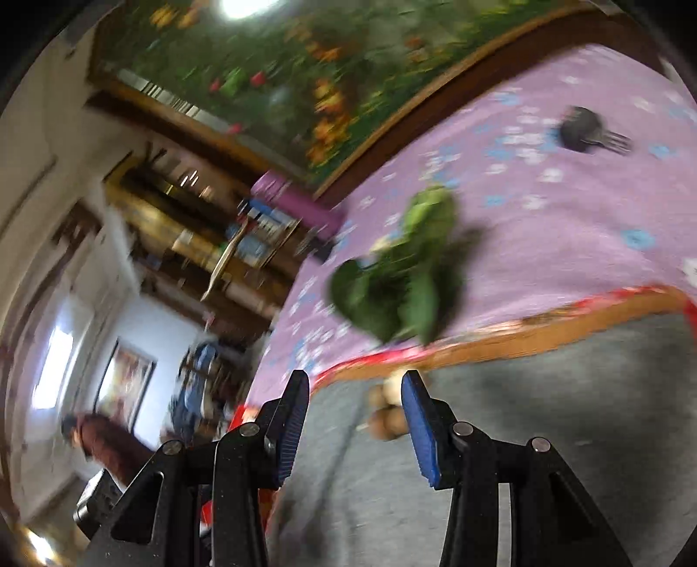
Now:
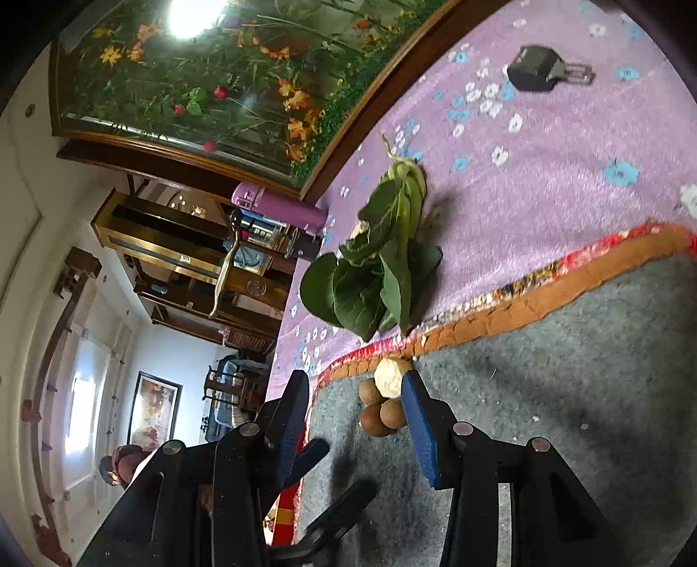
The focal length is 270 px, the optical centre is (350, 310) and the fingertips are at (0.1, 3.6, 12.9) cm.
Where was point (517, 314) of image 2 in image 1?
[534, 343]
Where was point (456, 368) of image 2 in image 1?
[470, 384]
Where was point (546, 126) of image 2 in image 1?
[579, 184]
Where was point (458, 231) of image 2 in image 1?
[485, 262]
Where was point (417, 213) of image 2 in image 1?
[445, 238]
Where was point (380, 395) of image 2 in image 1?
[387, 402]
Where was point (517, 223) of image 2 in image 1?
[542, 264]
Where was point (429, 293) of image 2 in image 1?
[453, 313]
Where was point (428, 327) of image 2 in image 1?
[448, 344]
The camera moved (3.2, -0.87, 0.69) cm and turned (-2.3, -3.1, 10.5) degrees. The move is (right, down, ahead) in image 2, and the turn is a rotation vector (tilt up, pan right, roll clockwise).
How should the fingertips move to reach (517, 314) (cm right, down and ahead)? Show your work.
Match in image 1: (534, 343)
Lens distortion: too large to triangulate
Estimated depth ≈ 12.0 cm
Right of the camera ≈ 8.6 cm
Down from the camera ≈ 0.2 cm
Offset = (right, down, depth) - fingertips = (8.6, 0.2, 12.0) - (0.1, 3.6, 12.9) = (8.5, -3.4, -0.9) cm
Between the fingers? no
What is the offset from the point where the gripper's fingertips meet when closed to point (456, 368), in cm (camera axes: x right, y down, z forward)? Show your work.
Match in image 1: (470, 384)
Lens distortion: too large to triangulate
Estimated depth ≈ 15.6 cm
Right of the camera ≈ 6.6 cm
Down from the camera ≈ 3.6 cm
Offset = (right, down, depth) - fingertips = (6.6, 3.6, 15.6) - (0.1, 3.6, 12.9) = (6.5, 0.0, 2.7) cm
Between the fingers? no
